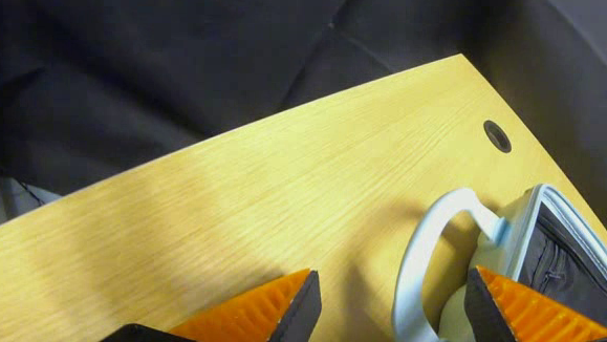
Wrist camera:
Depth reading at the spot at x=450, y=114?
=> 32.3 cm.
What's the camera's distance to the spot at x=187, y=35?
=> 54.4 cm.
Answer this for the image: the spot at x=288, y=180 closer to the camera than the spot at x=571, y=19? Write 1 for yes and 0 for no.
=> 1
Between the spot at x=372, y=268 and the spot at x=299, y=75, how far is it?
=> 52.2 cm.
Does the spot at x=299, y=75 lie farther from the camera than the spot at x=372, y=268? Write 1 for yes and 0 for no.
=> 1
